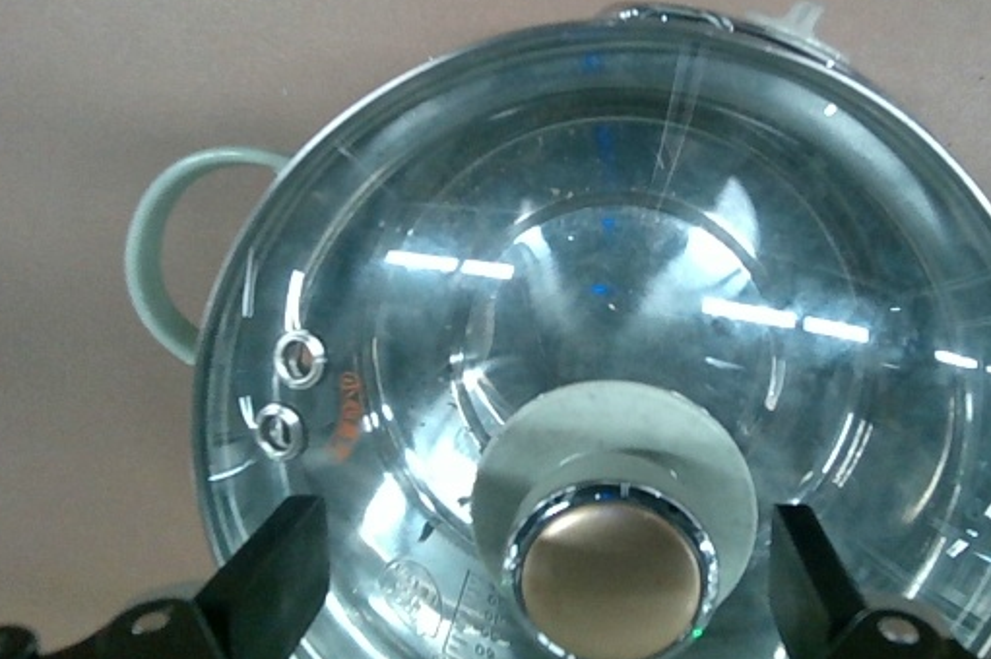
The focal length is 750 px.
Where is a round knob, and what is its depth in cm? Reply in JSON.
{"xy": [613, 572], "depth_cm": 14.9}
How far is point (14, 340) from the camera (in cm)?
35.1
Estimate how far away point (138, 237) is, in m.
0.218
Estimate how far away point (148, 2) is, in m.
0.324
